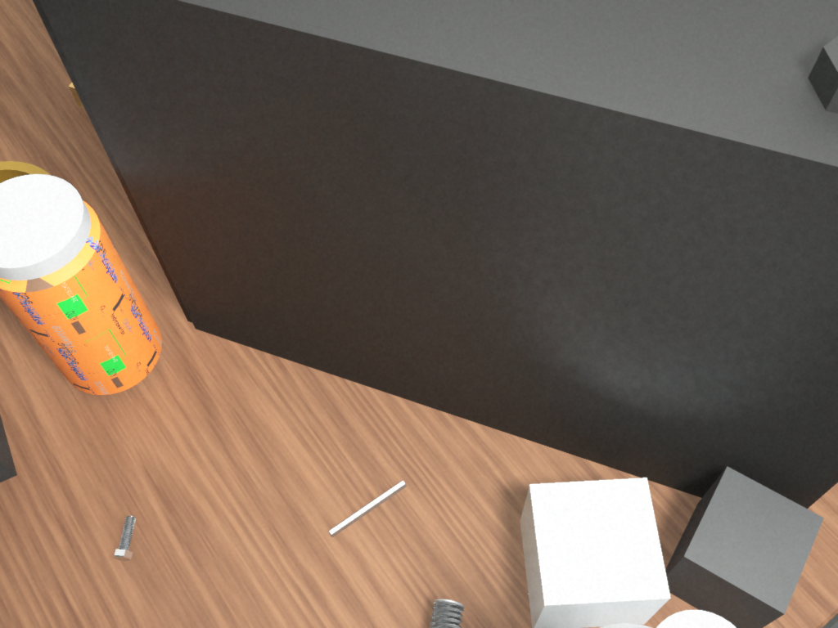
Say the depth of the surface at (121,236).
60.1cm
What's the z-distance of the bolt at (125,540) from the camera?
48.4cm
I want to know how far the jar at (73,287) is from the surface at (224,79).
16.2cm
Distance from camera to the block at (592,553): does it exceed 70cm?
no
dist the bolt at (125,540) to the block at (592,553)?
25.6cm
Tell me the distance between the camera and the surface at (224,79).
33.9cm
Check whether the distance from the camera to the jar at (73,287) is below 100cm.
yes
